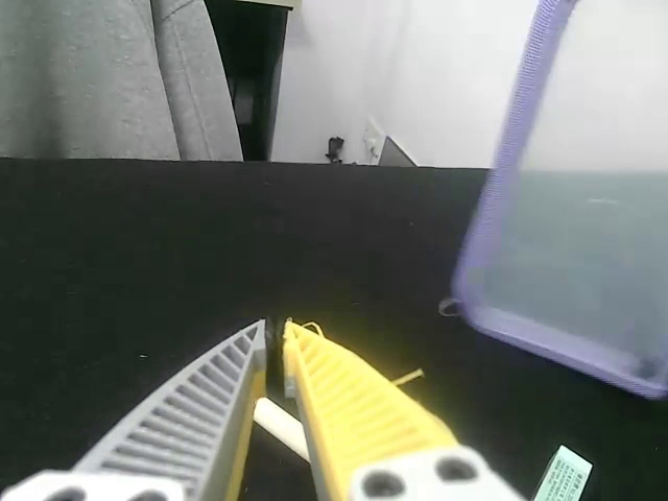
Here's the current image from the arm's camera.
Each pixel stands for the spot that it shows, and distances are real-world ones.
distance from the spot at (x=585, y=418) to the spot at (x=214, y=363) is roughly 10 inches
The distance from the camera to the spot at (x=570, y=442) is 10 inches.
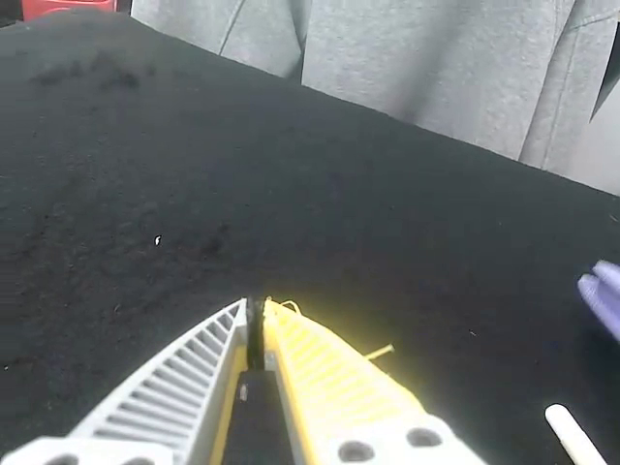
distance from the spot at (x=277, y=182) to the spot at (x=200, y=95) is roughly 6 inches
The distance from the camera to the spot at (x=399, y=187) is 14 inches.
